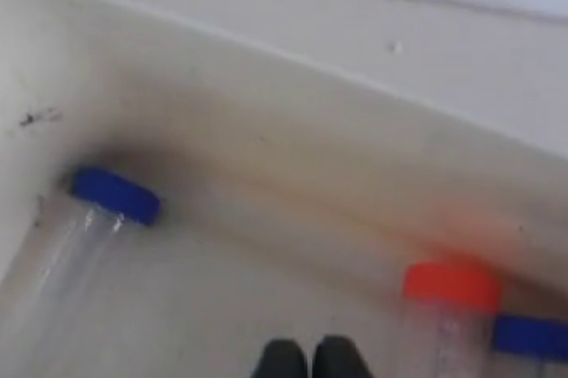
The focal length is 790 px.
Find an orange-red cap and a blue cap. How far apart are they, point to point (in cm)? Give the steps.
Orange-red cap: pixel (465, 283), depth: about 29.0 cm
Blue cap: pixel (94, 185), depth: about 30.8 cm
Offset across the image: about 14.5 cm
Depth offset = 30.8 - 29.0 = 1.8 cm
Total distance = sqrt(offset across the image^2 + depth offset^2) = sqrt(14.5^2 + 1.8^2) = 14.6 cm
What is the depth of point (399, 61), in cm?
33.1
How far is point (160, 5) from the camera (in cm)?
35.5
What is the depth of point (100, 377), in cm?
31.0
